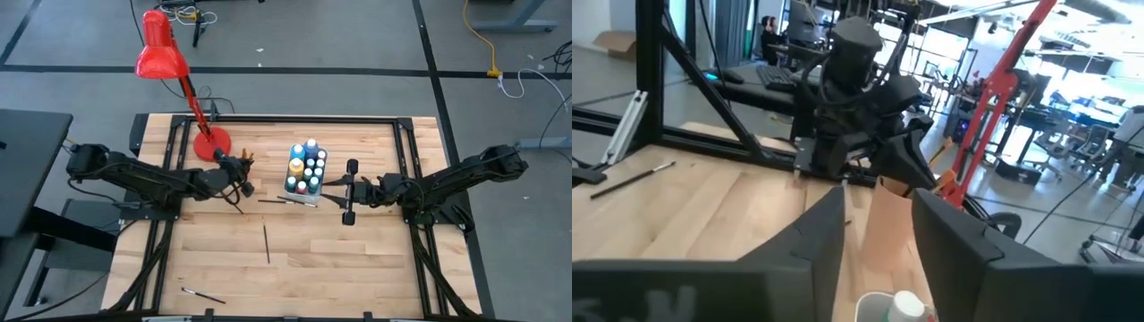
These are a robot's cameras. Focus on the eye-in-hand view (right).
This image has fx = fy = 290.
Query: The bottle cap located at x=907, y=307: lateral and vertical shift needed to align the TCP?
(A) right 0.032 m; down 0.141 m
(B) left 0.032 m; down 0.141 m
(C) left 0.032 m; up 0.141 m
(D) right 0.032 m; up 0.141 m
Result: (A) right 0.032 m; down 0.141 m
Query: depth of the bottle cap located at x=907, y=307
(A) 0.513 m
(B) 0.111 m
(C) 0.239 m
Result: (C) 0.239 m
